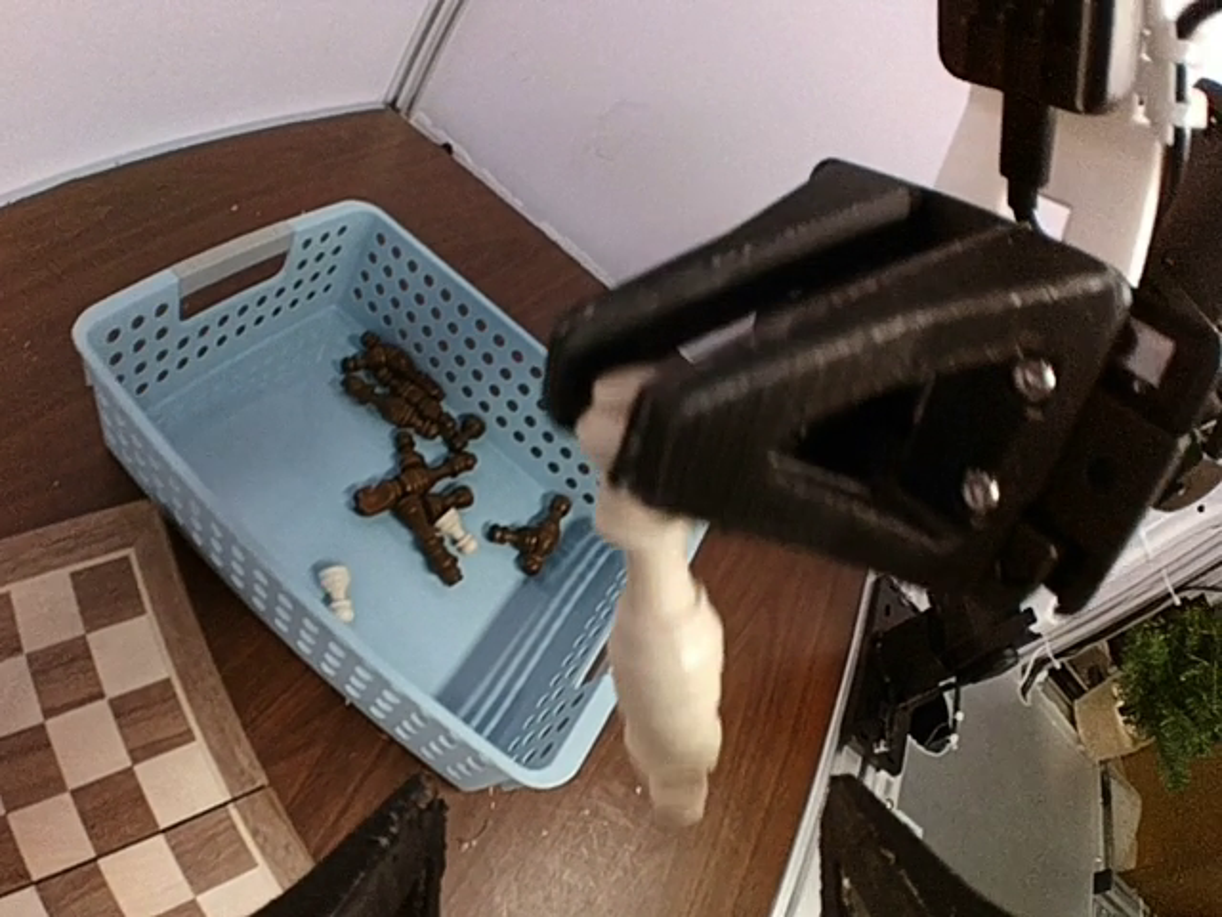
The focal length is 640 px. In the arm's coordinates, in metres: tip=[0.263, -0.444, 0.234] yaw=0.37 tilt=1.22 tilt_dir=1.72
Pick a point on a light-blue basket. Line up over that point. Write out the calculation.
Light-blue basket: pixel (231, 421)
Where the gripper would land: (375, 878)
Gap right in the picture ≈ -0.139 m
Gap up in the picture ≈ 0.209 m
Picture right, in the arm's axes = (cos(yaw), sin(yaw)) = (cos(0.37), sin(0.37)) = (0.932, 0.362)
Picture up, in the arm's axes = (-sin(yaw), cos(yaw)) = (-0.362, 0.932)
Move = gap right * picture right + gap up * picture up = -0.139 * (0.932, 0.362) + 0.209 * (-0.362, 0.932) = (-0.205, 0.144) m
New position = tip + move = (0.263, -0.444) + (-0.205, 0.144) = (0.058, -0.300) m
Length of the move = sqrt((-0.205)^2 + 0.144^2) = 0.251 m
Lined up already (within 0.02 m)? 0.251 >= 0.02, so no
